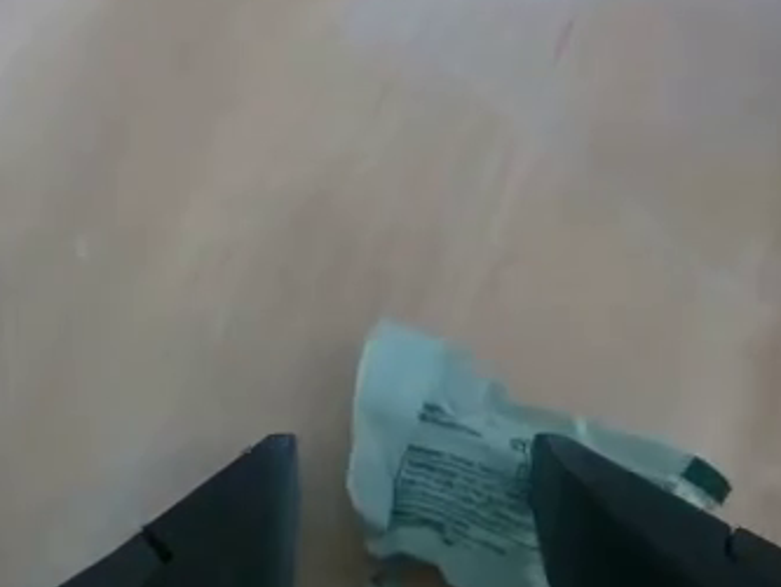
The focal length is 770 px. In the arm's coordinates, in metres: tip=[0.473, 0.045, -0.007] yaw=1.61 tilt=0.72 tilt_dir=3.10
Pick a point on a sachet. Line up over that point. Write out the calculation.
Sachet: at (493, 484)
Where the gripper would land: (432, 477)
Offset right in the picture ≈ 0.009 m
Offset up in the picture ≈ -0.001 m
Picture right, in the arm's axes = (cos(yaw), sin(yaw)) = (cos(1.61), sin(1.61)) = (-0.039, 0.999)
Picture up, in the arm's axes = (-sin(yaw), cos(yaw)) = (-0.999, -0.039)
Move = offset right × picture right + offset up × picture up = 0.009 × (-0.039, 0.999) + (-0.001) × (-0.999, -0.039) = (0.001, 0.009) m
Goal = tip + move = (0.473, 0.045) + (0.001, 0.009) = (0.474, 0.054) m
Length of the move = √(0.001² + 0.009²) = 0.009 m
Lined up already (within 0.02 m)? 0.009 < 0.02, so yes
